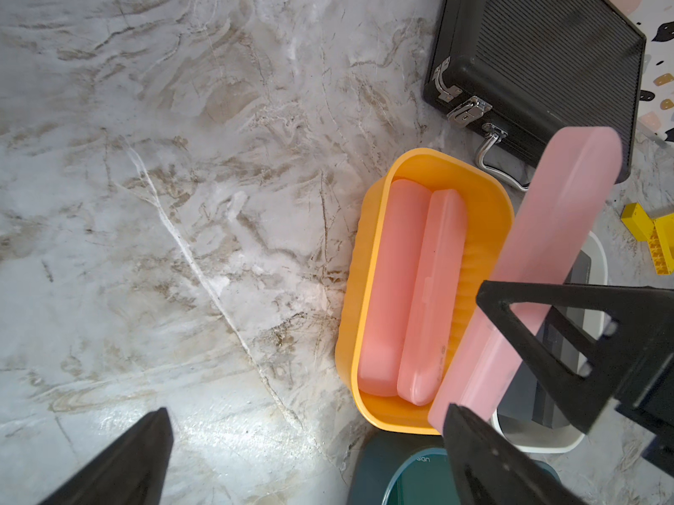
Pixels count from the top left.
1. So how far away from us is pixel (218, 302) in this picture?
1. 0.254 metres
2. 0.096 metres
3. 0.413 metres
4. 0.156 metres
1.
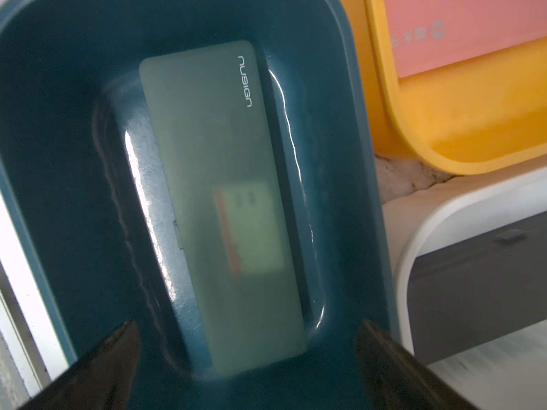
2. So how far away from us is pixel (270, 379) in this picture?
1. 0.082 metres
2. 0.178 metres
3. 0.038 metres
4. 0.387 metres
2.
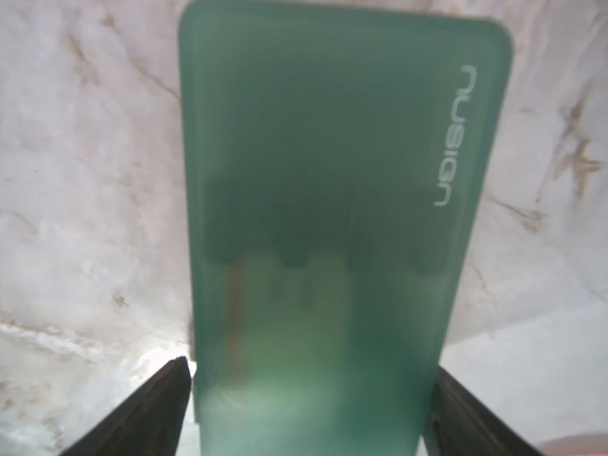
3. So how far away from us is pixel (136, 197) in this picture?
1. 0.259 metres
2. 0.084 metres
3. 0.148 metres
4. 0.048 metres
2.
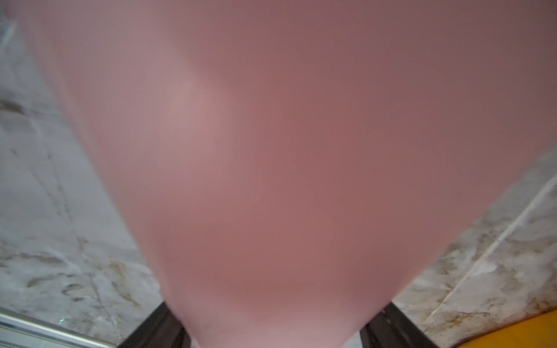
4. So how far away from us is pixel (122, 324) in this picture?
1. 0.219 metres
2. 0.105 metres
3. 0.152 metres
3.
